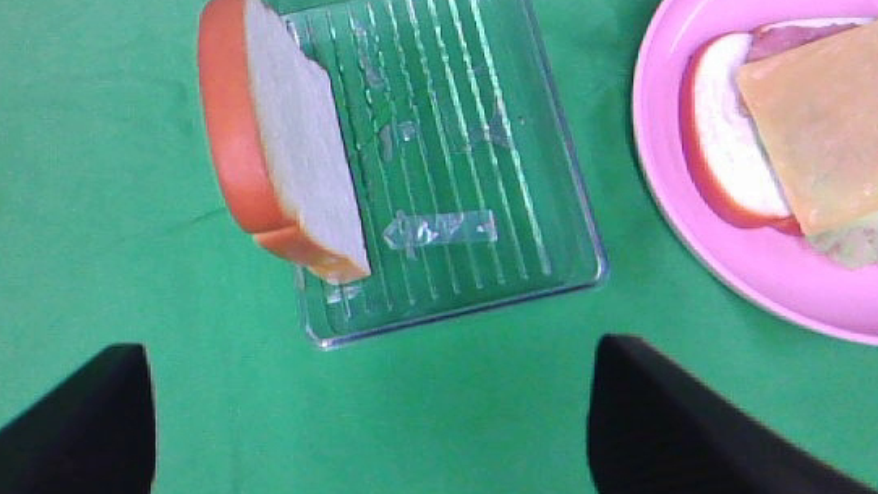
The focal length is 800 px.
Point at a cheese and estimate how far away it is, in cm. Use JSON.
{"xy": [815, 99], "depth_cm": 36.7}
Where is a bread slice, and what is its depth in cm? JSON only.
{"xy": [271, 120], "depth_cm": 28.8}
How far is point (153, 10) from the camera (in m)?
0.438
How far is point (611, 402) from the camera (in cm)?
11.1
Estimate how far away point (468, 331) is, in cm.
38.2
